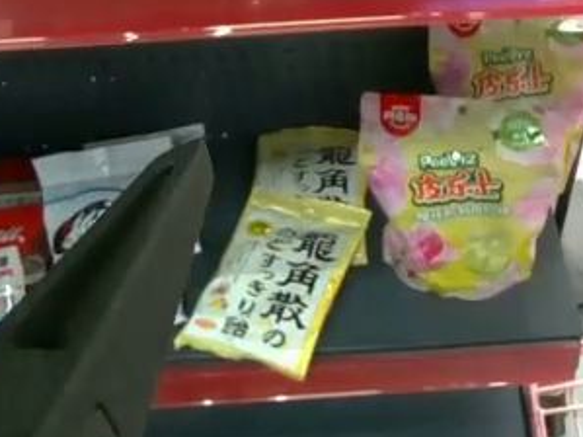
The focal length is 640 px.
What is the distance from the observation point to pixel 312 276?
0.649 m

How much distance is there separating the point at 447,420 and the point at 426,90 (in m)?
0.499

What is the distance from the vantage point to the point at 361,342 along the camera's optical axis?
646 mm

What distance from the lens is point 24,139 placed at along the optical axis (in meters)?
0.834

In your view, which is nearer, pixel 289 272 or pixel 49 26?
pixel 49 26

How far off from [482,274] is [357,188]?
168 mm

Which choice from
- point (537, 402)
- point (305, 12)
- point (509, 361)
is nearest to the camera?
point (305, 12)

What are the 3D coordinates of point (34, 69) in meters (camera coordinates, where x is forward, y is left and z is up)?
(0.771, 0.281, 0.168)

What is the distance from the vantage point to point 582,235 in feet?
2.894

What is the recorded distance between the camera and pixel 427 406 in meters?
0.959

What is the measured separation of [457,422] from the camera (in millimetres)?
937

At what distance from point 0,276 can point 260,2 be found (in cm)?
50.2

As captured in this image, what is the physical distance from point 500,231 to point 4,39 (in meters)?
0.422

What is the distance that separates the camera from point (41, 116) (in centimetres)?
81.1

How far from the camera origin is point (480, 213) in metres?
0.560

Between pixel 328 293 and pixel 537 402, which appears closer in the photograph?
pixel 328 293

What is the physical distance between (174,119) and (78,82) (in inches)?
4.30

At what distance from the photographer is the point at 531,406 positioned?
3.032 feet

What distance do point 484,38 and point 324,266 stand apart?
27.8cm

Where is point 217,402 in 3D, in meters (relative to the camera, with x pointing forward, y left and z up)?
(0.649, 0.066, -0.175)

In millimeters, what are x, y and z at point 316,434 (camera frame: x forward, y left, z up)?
(971, -42, -315)

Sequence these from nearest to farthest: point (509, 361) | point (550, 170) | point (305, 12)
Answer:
point (305, 12), point (550, 170), point (509, 361)
